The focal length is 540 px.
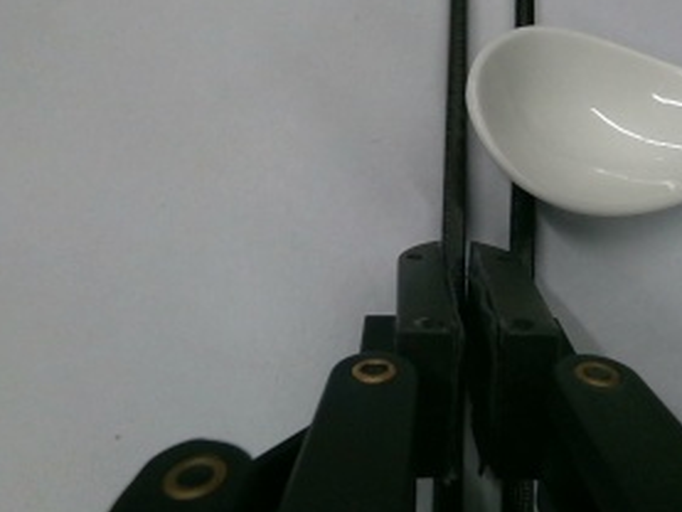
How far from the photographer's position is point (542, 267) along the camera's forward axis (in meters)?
0.110

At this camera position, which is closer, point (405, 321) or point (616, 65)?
point (405, 321)

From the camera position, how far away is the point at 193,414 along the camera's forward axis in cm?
11.1

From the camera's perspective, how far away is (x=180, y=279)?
0.120 metres

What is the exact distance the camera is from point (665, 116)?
109mm

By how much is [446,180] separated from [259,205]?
0.042 m

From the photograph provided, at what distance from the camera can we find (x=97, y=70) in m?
0.139

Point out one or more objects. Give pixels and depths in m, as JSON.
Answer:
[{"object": "white ceramic spoon", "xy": [641, 124], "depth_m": 0.110}]

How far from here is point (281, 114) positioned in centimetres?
12.9

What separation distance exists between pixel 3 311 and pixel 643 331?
135mm

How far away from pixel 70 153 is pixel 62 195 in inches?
0.42

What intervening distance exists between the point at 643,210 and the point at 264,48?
0.097 metres

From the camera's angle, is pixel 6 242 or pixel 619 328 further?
pixel 6 242

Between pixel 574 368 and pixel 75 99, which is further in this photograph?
pixel 75 99

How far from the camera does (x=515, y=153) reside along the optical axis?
0.105 m

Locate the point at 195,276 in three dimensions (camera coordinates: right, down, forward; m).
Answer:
(-0.031, 0.004, 0.119)

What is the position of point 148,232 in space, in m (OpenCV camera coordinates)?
(-0.042, -0.005, 0.124)

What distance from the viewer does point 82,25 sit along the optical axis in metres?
0.144
